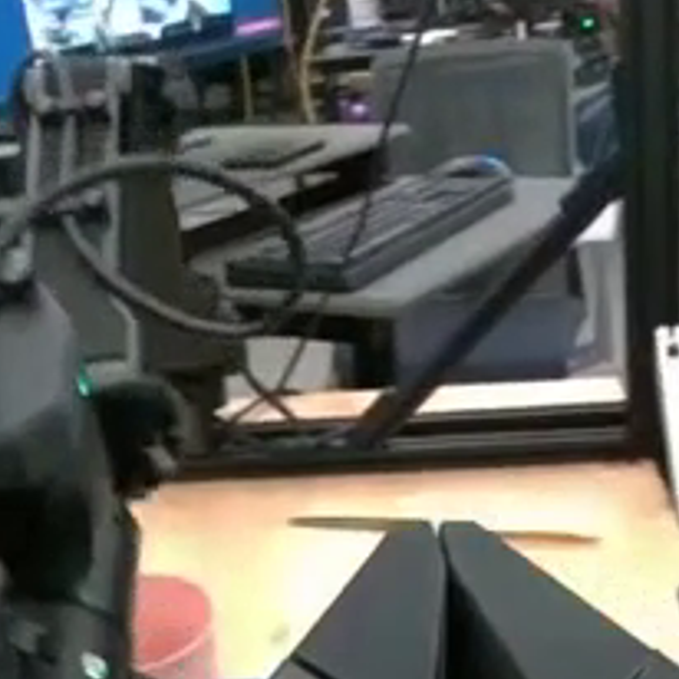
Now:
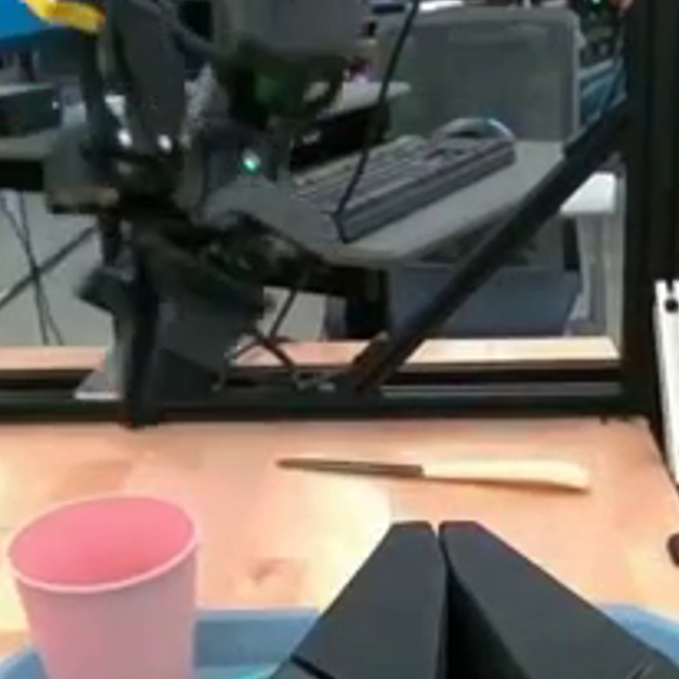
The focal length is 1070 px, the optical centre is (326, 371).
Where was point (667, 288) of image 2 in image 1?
[668, 333]
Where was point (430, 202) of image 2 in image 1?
[432, 246]
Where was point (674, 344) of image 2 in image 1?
[677, 388]
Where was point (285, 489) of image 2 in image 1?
[297, 548]
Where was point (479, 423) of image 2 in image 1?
[488, 472]
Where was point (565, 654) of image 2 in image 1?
on the gripper
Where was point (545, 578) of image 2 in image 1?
on the gripper
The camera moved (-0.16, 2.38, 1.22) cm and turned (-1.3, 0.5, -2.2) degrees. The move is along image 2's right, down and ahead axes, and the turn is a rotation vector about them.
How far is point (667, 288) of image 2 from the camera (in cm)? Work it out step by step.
Match in image 1: (668, 333)
Lens distortion: small
Corrected for the turn = (668, 333) rotated by (1.3, -0.5, 2.2) degrees = (660, 322)
Disparity in y = 322 - 288 = 34 px
Pixels from centre = 322 - 371 = -49 px
Depth = (focal length * move down - pixels from centre * move ahead) / disparity = (1070 * 2.38 - (-49) * 1.22) / 34 = (2546.6 - (-59.78)) / 34 = 2606.38 / 34 = 76.7 cm
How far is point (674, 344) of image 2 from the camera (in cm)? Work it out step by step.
Match in image 1: (677, 388)
Lens distortion: small
Corrected for the turn = (677, 388) rotated by (1.3, -0.5, 2.2) degrees = (666, 377)
Disparity in y = 377 - 344 = 33 px
Pixels from centre = 377 - 371 = 6 px
Depth = (focal length * move down - pixels from centre * move ahead) / disparity = (1070 * 2.38 - 6 * 1.22) / 33 = (2546.6 - 7.32) / 33 = 2539.28 / 33 = 76.9 cm
